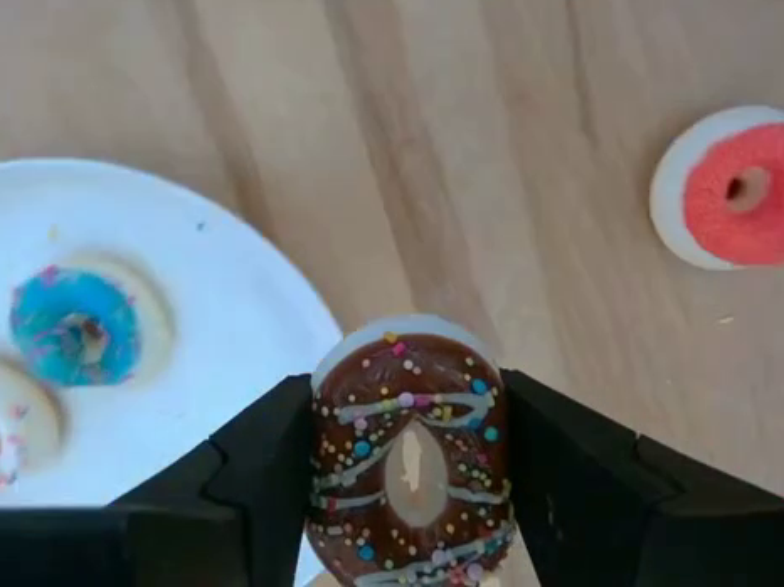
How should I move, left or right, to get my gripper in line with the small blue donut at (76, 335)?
left
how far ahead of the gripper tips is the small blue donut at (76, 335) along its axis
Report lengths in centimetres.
roughly 7.3 cm
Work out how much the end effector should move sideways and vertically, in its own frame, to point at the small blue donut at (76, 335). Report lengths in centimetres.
left by 10.4 cm; down by 2.3 cm
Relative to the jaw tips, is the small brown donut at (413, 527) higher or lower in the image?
lower
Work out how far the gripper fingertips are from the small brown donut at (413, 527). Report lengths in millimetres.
roughly 28 mm
